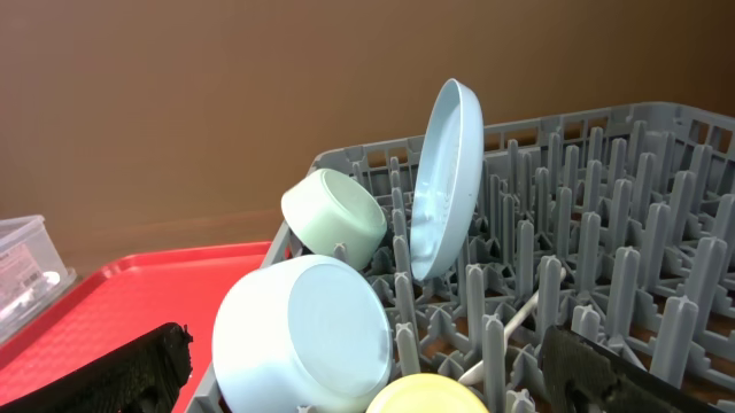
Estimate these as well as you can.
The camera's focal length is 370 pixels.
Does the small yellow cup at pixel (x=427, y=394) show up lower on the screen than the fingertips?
yes
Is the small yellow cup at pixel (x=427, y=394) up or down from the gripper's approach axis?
down
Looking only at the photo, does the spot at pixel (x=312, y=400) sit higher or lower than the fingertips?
lower
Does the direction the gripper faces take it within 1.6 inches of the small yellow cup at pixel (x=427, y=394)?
no
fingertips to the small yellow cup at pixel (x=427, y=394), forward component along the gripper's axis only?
1.8 inches
